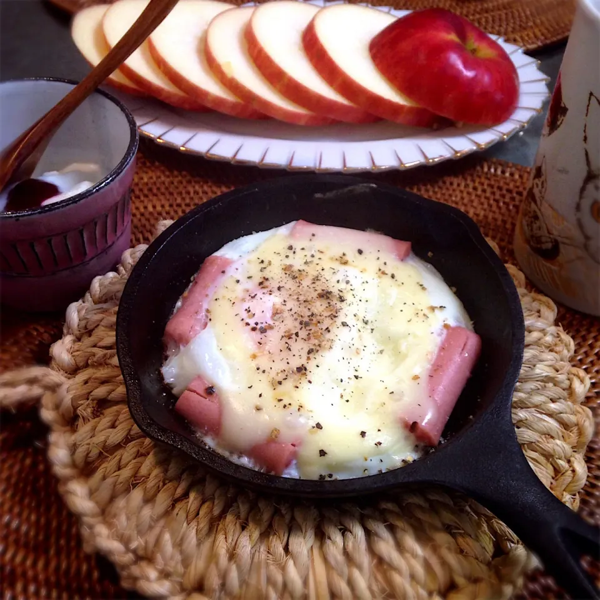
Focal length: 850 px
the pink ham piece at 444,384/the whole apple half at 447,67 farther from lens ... whole apple half
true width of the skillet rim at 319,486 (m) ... 0.140
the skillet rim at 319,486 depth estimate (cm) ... 28.4
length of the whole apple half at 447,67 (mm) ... 83
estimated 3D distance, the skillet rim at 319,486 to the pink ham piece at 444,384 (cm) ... 6.6
